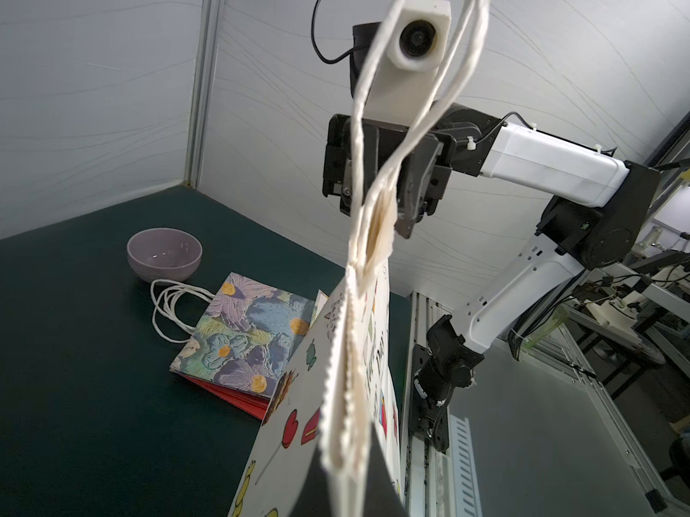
For this image, determine the depth of the bowl at (164, 255). [centimetres] No need to be exact. Spell it out.
Answer:
fifty-five centimetres
how much further back is the point at (217, 160) compared to the point at (630, 119)
[centimetres] No need to be exact. Spell it out.
Answer:
twenty-six centimetres
Am I right that the point at (277, 133) is closer to the camera than the point at (498, 452), or not?
Answer:
no
Is the point at (183, 51) at less than 100 centimetres from the camera?
Answer:
yes
